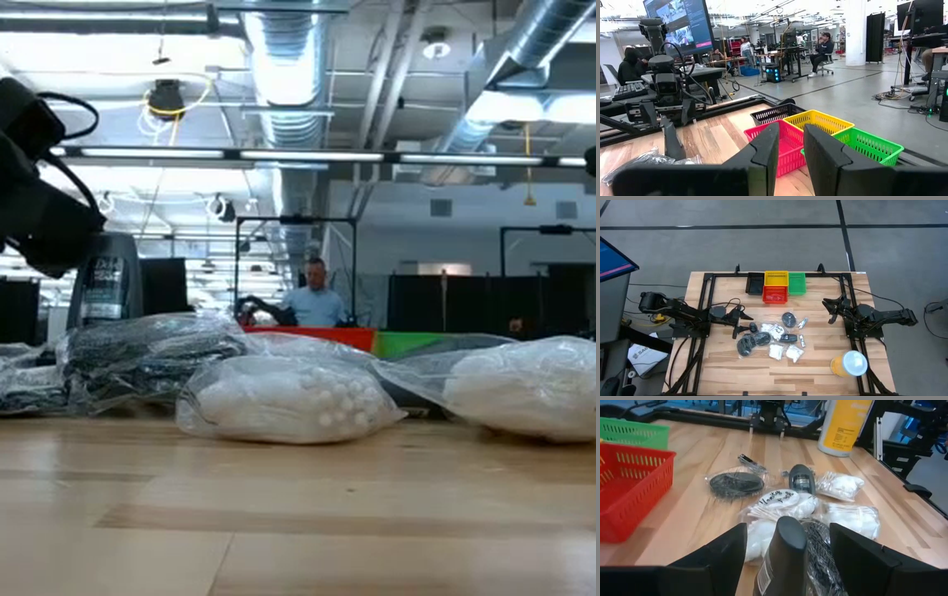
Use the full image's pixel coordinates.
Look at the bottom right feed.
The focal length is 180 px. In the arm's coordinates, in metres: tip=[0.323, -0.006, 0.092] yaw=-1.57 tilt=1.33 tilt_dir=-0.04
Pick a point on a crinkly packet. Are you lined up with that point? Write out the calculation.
Crinkly packet: pixel (821, 552)
Spot straight below the gripper: (791, 530)
Offset right in the picture: about 0.049 m
Offset up in the picture: about 0.044 m (measured parallel to the ground, though from here the point appears below the landing spot)
Picture right, in the arm's axes = (cos(yaw), sin(yaw)) = (cos(-1.57), sin(-1.57)) = (0.001, -1.000)
Picture up, in the arm's axes = (-sin(yaw), cos(yaw)) = (1.000, 0.001)
Move = offset right * picture right + offset up * picture up = 0.049 * (0.001, -1.000) + 0.044 * (1.000, 0.001) = (0.044, -0.049) m
Target = tip + move = (0.323, -0.006) + (0.044, -0.049) = (0.367, -0.055) m
Distance to move = sqrt(0.044^2 + (-0.049)^2) = 0.066 m
Lined up (within 0.02 m)? 0.066 >= 0.02, so no
